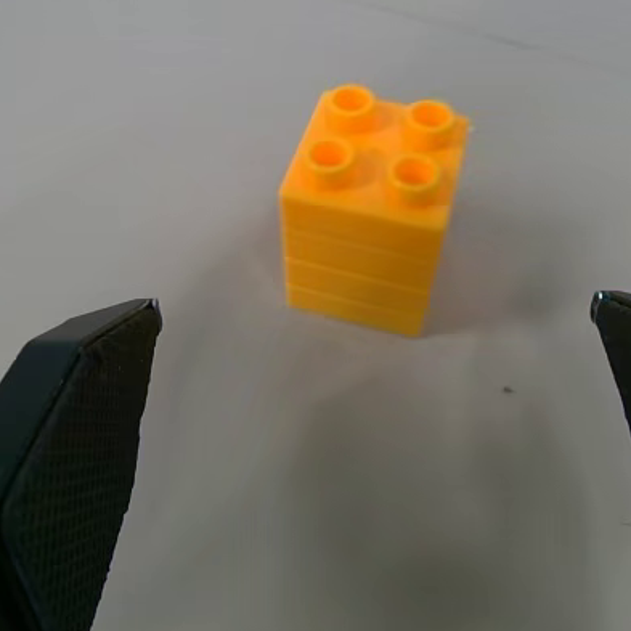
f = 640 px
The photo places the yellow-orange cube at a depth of 12.0 cm.
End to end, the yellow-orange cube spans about 5.0 cm.
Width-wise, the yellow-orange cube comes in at 3.3 cm.
